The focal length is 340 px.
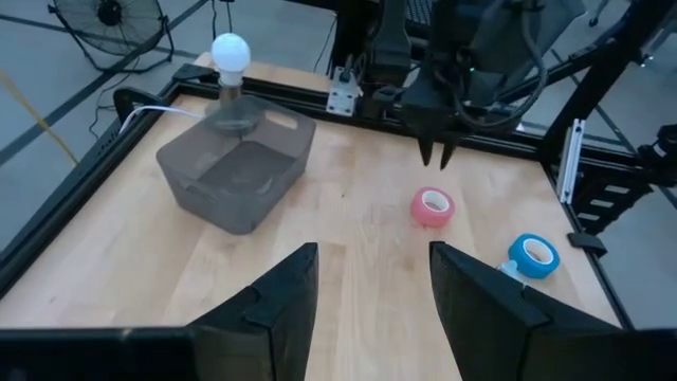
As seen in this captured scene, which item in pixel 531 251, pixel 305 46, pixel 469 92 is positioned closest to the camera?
pixel 469 92

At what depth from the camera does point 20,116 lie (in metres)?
1.755

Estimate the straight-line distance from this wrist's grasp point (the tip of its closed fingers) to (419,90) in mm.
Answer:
308

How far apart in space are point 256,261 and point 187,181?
0.416ft

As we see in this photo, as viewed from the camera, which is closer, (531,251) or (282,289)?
(282,289)

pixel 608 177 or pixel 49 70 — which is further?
pixel 49 70

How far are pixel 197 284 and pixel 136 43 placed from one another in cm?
233.3

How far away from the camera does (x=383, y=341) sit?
1.248ft

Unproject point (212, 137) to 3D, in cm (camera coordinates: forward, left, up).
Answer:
(51.1, 19.3, 8.5)

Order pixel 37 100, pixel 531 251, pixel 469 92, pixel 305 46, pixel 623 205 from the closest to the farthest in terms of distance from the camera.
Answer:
pixel 469 92 < pixel 531 251 < pixel 623 205 < pixel 37 100 < pixel 305 46

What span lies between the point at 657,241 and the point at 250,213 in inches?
93.53

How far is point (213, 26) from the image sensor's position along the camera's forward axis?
8.752 feet

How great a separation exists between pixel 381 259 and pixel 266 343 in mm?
410

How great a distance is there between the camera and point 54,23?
2.448 meters

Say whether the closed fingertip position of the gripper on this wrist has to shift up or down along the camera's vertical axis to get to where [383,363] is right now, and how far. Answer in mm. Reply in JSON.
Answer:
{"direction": "down", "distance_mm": 162}

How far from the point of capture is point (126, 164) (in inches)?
19.64

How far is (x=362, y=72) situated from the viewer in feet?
2.006

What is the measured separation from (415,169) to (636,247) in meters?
1.933

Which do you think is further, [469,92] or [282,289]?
[469,92]

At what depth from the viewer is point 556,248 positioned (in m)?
0.523

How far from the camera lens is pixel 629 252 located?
178.4 centimetres

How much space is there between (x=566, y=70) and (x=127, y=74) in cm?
243.2

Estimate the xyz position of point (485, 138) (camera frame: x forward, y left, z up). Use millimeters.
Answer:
(678, -286, 111)

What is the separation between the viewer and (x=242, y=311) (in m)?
0.064

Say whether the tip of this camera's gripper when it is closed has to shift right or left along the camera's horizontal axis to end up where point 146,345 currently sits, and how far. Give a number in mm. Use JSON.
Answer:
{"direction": "left", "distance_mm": 31}

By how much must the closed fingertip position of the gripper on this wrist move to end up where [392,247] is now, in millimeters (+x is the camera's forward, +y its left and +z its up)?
(365, -61, -54)

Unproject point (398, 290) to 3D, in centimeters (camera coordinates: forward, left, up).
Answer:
(42.8, -7.1, -12.1)
